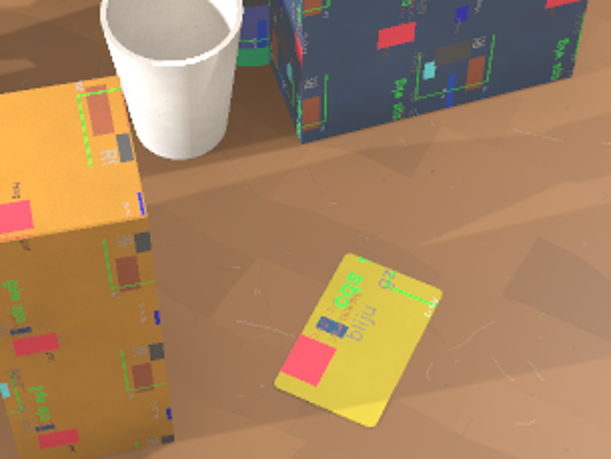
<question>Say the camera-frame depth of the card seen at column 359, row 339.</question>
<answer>About 859 mm</answer>
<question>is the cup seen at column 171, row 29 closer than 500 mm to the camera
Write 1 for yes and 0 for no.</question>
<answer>0</answer>
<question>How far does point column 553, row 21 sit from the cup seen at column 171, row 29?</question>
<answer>About 200 mm</answer>
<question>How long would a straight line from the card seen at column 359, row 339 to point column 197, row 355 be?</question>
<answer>About 80 mm</answer>
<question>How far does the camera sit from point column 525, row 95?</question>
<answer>About 946 mm</answer>
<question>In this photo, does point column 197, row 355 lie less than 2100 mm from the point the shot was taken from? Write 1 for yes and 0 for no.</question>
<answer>1</answer>
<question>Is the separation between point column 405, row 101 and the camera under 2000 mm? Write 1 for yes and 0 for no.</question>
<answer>1</answer>
